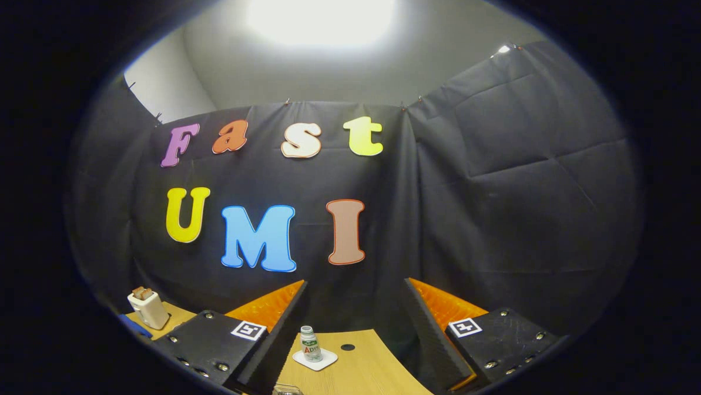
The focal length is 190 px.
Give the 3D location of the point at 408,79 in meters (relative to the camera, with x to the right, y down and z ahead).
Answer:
(0.469, -1.142, 1.277)

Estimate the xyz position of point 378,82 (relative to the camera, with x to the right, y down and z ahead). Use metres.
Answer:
(0.226, -1.121, 1.339)

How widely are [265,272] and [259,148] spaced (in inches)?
24.29

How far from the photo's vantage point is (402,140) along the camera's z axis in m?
0.943

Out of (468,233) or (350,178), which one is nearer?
(468,233)

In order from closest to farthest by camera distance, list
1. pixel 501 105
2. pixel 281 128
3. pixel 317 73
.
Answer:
pixel 501 105, pixel 281 128, pixel 317 73

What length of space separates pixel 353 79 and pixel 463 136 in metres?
1.202

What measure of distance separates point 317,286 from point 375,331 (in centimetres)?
37.6

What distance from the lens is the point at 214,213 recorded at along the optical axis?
66.9cm

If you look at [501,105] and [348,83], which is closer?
[501,105]

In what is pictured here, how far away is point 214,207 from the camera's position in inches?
26.60

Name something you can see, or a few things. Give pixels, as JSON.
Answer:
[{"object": "white toaster", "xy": [148, 307]}, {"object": "white coaster", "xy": [315, 359]}, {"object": "wooden table", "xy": [358, 375]}]

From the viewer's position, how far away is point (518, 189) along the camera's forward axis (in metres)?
0.400

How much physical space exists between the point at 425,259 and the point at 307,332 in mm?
571

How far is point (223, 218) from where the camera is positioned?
0.674m

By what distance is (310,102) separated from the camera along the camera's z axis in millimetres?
934

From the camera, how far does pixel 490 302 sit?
39.1cm

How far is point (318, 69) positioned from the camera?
129.3 cm
